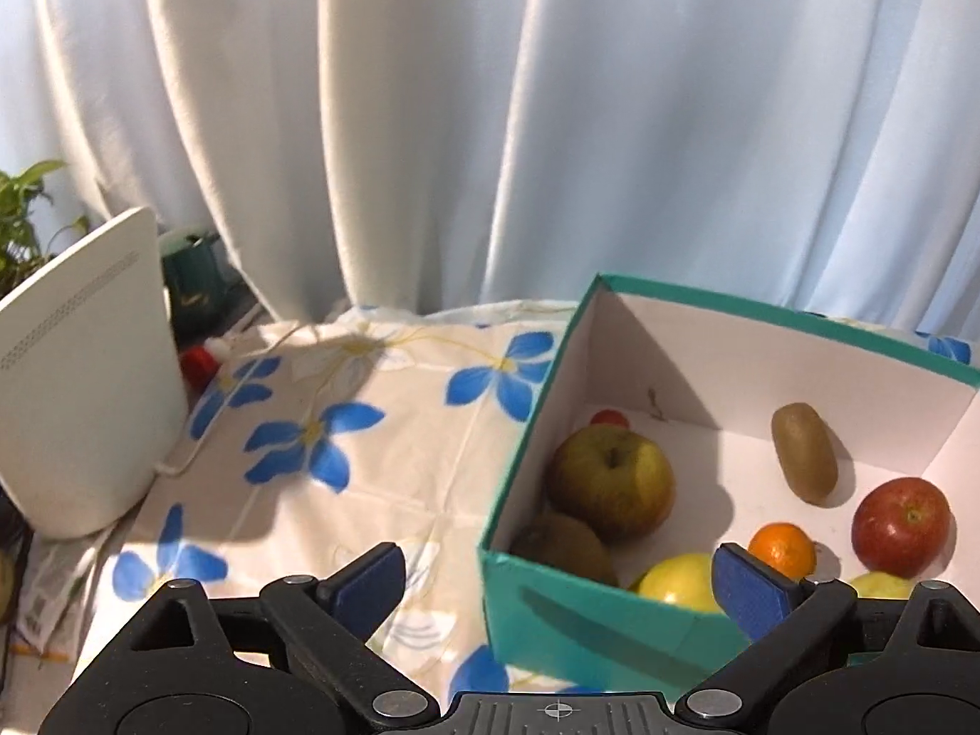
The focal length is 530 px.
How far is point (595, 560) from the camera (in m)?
0.230
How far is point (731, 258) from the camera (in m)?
0.482
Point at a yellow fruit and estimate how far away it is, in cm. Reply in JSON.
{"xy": [683, 581], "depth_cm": 22.1}
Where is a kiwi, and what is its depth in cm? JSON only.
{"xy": [802, 440], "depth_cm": 31.1}
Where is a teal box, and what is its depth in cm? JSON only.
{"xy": [699, 369], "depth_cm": 34.0}
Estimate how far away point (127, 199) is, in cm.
38.5
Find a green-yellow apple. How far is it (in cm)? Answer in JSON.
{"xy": [608, 476], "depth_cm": 26.5}
